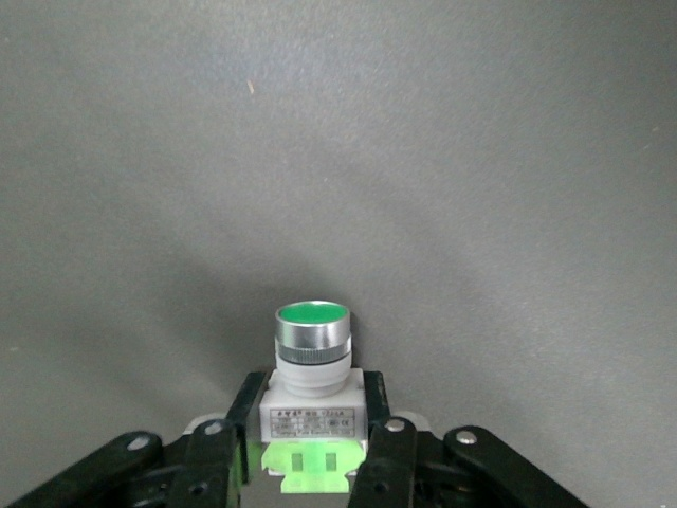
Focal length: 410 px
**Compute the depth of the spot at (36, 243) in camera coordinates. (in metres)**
Depth: 0.161 m.

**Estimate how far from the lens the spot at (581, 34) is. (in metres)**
I'd estimate 0.145 m.

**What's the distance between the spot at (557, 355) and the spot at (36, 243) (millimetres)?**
Looks like 213 mm.

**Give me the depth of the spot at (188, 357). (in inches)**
It's 6.6 in away.

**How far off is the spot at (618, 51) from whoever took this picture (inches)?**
5.7 in, roughly.

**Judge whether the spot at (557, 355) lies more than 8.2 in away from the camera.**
No

